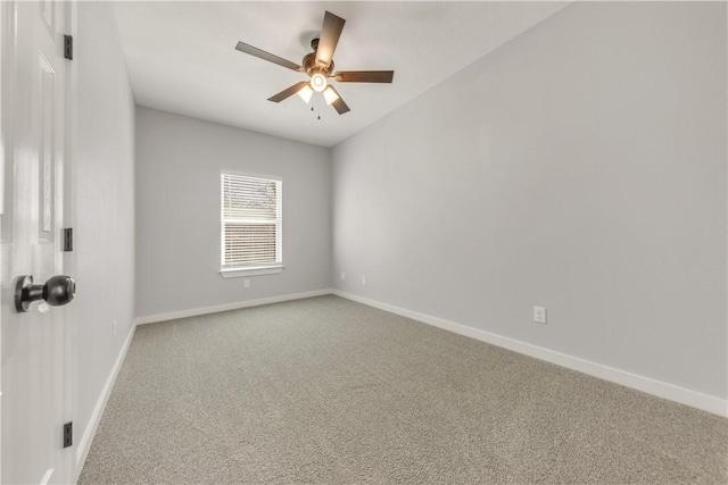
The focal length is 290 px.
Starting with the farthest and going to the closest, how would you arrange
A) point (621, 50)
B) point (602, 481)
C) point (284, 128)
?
point (284, 128)
point (621, 50)
point (602, 481)

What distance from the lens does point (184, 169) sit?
12.1 feet

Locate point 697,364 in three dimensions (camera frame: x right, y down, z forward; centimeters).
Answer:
(192, 70, 166)

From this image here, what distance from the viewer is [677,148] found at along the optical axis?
5.58ft

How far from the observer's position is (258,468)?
49.3 inches

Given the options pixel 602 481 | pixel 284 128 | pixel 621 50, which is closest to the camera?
pixel 602 481

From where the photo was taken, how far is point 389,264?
152 inches

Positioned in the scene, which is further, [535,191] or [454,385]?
[535,191]

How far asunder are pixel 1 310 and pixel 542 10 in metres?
3.21

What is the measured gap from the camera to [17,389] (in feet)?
2.31

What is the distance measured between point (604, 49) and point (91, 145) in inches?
124

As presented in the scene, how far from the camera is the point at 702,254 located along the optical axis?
1.64 m

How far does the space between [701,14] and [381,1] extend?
6.11ft

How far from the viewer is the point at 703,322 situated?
1642mm

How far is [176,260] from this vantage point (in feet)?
12.0

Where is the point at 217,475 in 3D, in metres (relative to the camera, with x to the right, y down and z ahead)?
(-0.61, 0.98, 1.21)

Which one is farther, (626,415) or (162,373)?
(162,373)

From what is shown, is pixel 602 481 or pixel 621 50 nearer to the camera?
pixel 602 481

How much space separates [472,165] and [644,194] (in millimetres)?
1296

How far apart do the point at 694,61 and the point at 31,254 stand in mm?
3086

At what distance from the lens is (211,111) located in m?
3.62

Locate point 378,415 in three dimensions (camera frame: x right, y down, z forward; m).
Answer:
(0.08, 0.97, 1.62)

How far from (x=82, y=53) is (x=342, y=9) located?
1600 millimetres
